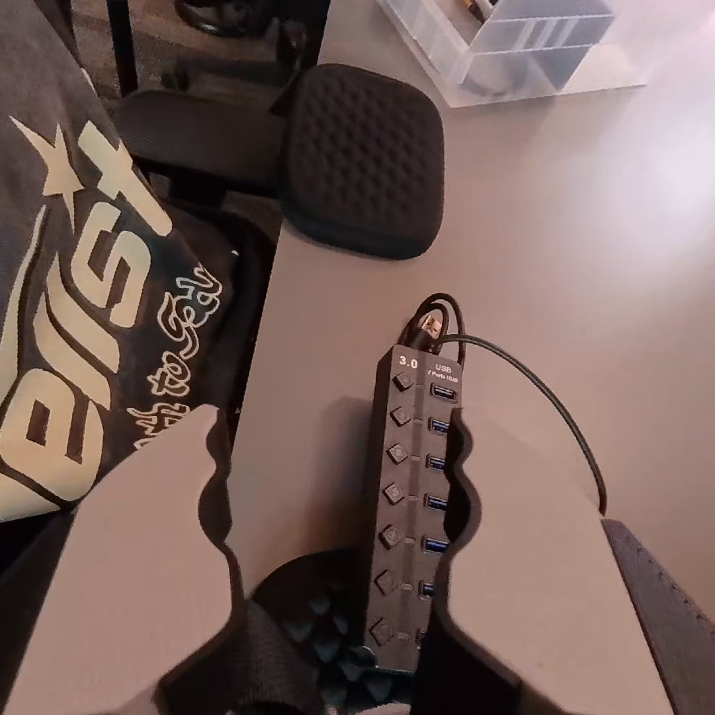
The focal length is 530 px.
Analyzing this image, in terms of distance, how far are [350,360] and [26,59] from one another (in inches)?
8.79

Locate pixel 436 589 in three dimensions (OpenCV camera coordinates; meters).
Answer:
(0.012, 0.035, 0.075)

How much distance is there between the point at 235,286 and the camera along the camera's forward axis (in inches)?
14.94

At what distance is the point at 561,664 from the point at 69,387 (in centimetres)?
28.1

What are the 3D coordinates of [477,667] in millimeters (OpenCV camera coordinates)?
(15, 40, 63)

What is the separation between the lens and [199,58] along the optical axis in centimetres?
166.8

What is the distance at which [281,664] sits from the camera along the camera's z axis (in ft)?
0.698

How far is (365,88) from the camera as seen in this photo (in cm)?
47.7

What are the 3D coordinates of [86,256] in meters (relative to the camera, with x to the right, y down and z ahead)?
(-0.154, -0.054, 0.310)

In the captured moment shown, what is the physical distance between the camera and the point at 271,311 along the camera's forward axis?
358 mm

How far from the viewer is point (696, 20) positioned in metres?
0.578

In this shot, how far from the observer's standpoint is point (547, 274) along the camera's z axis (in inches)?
17.54

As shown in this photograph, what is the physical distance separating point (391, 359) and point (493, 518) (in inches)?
8.60

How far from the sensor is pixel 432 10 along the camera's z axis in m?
0.498

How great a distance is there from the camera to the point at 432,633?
74 millimetres
